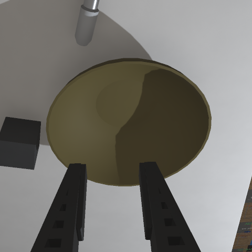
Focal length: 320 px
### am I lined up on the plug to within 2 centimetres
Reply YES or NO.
NO.

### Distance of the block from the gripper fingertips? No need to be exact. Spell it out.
Thirty centimetres.

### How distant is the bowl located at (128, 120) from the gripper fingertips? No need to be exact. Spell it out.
Thirty-two centimetres.

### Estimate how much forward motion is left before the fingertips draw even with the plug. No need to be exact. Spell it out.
Twenty-four centimetres.

